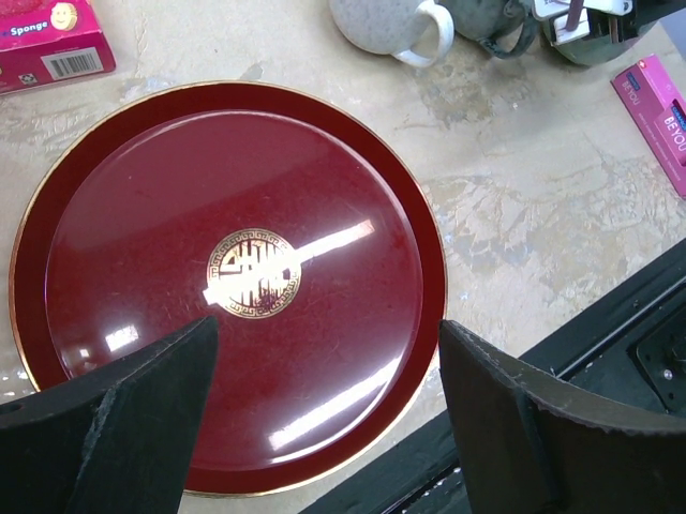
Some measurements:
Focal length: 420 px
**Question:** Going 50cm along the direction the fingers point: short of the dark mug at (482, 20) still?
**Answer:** no

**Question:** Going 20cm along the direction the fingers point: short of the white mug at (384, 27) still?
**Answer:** yes

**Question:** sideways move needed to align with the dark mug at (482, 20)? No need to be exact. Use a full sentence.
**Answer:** The left/right displacement of the dark mug at (482, 20) relative to the tool tip is 14cm right.

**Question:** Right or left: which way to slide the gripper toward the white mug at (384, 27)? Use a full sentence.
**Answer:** The lateral correction needed for the white mug at (384, 27) is to the right.

